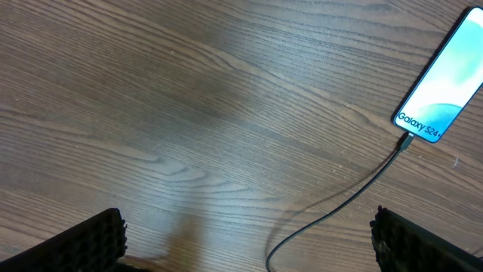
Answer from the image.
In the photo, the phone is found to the right of the gripper.
